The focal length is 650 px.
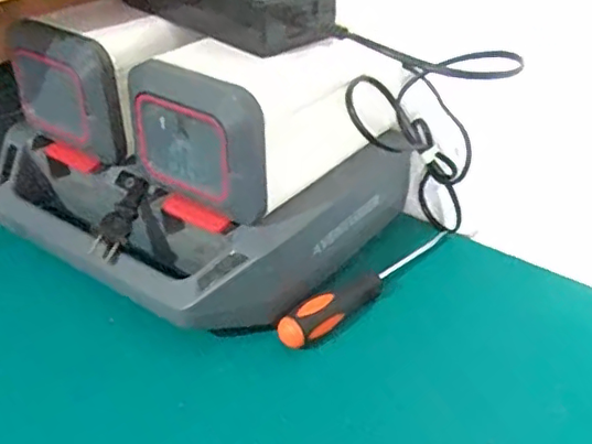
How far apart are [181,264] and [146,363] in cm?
9.5

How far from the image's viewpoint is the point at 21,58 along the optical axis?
1.624ft

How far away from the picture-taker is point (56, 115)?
1.661ft

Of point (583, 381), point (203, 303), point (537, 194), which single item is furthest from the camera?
point (537, 194)

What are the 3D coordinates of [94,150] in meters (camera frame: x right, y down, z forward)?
(-0.154, -0.055, 0.503)

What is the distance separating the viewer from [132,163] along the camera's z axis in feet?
1.59

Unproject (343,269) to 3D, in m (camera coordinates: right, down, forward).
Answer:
(0.038, 0.038, 0.511)

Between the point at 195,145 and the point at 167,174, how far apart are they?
0.04 m

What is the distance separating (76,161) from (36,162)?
43mm

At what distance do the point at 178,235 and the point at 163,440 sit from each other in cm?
17.9

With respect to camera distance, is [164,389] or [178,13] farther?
[164,389]

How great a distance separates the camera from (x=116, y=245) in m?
0.45

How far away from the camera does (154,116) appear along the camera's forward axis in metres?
0.42

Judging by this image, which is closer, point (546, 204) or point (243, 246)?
point (243, 246)

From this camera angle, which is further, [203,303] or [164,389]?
[164,389]

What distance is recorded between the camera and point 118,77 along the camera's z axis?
0.46 m

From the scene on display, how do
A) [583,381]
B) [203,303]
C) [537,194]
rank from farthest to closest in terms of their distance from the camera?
[537,194], [583,381], [203,303]

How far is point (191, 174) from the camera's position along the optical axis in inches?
17.06

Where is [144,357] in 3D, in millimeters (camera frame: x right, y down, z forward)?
(-118, 106, 507)

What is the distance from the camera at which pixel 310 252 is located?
0.45 m

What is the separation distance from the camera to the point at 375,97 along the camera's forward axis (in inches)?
20.32

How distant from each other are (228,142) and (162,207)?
8.9cm

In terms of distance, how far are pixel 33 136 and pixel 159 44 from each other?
14.4 cm
